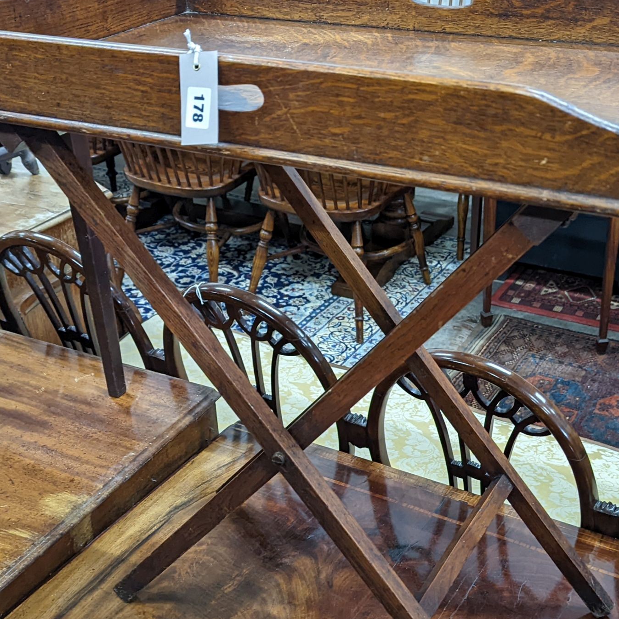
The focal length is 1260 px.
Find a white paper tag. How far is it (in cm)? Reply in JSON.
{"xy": [198, 98], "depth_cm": 107.2}
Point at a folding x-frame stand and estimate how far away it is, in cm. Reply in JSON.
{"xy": [333, 406], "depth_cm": 124.8}
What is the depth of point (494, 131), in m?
1.003
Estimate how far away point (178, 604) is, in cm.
142.6
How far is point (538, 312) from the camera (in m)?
2.810
